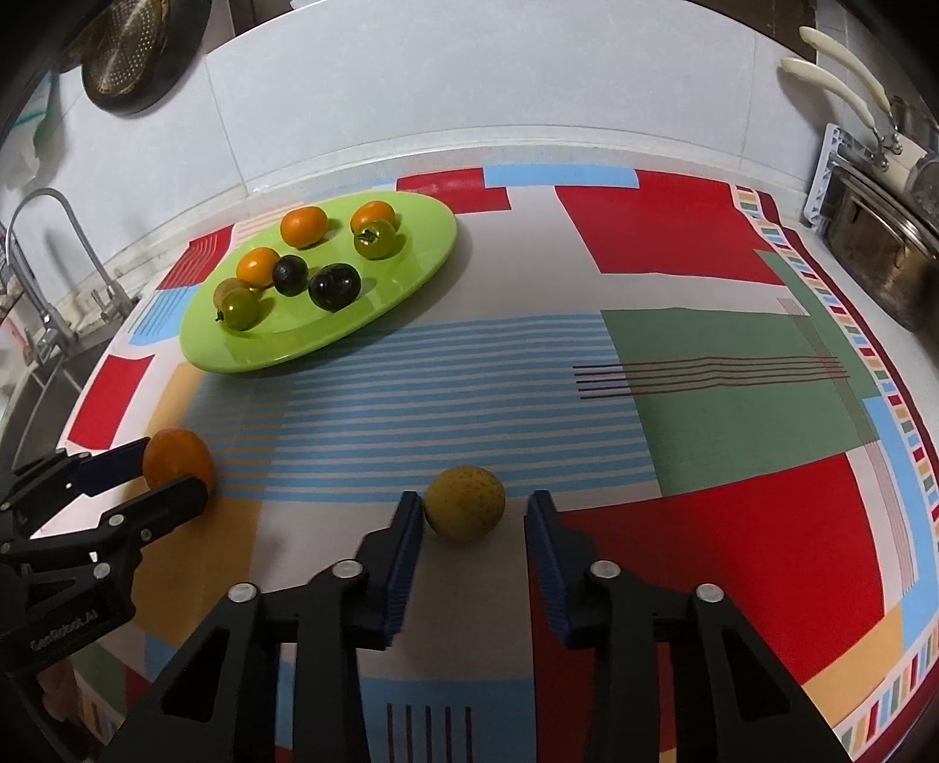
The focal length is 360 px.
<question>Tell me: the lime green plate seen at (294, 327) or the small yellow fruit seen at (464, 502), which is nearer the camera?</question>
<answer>Checking the lime green plate seen at (294, 327) against the small yellow fruit seen at (464, 502), the one with less depth is the small yellow fruit.</answer>
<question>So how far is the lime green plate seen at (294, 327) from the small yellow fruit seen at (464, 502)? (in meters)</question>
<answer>The real-world distance between the lime green plate seen at (294, 327) and the small yellow fruit seen at (464, 502) is approximately 0.157 meters.</answer>
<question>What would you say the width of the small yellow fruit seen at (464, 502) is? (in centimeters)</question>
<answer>Width-wise, the small yellow fruit seen at (464, 502) comes in at 2.6 centimeters.</answer>
